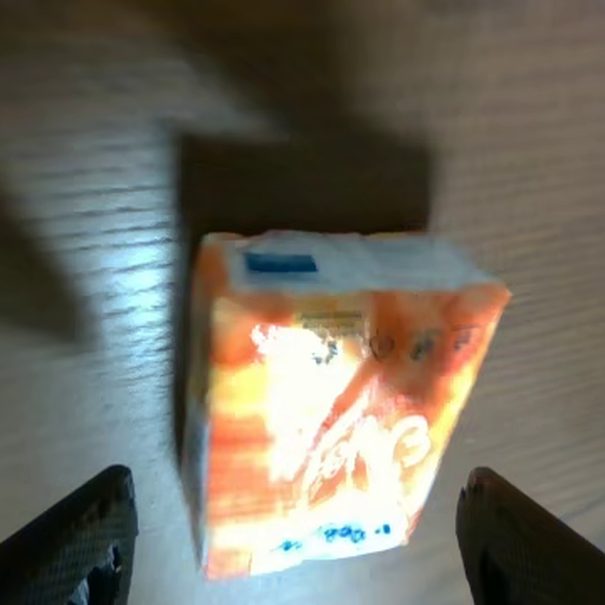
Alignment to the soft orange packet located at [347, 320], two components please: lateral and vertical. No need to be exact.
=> right 9 mm, up 33 mm
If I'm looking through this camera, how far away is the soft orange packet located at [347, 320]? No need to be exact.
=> ~83 mm
